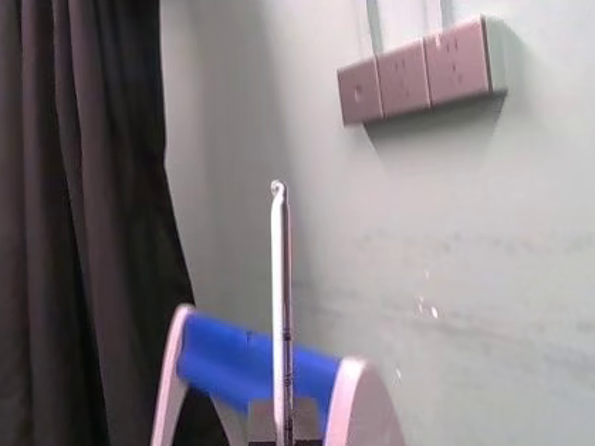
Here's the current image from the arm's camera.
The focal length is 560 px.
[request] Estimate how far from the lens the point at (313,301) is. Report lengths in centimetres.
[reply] Its depth is about 106.3 cm.
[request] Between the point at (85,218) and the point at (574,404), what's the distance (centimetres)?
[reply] Roughly 80.4 cm in a straight line.
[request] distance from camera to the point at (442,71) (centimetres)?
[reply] Looks like 72.1 cm.
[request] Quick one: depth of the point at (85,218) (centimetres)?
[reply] The camera is 99.3 cm from the point at (85,218).
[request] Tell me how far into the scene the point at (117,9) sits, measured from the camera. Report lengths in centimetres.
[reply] The camera is 105.4 cm from the point at (117,9).
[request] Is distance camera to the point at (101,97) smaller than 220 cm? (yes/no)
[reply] Yes.
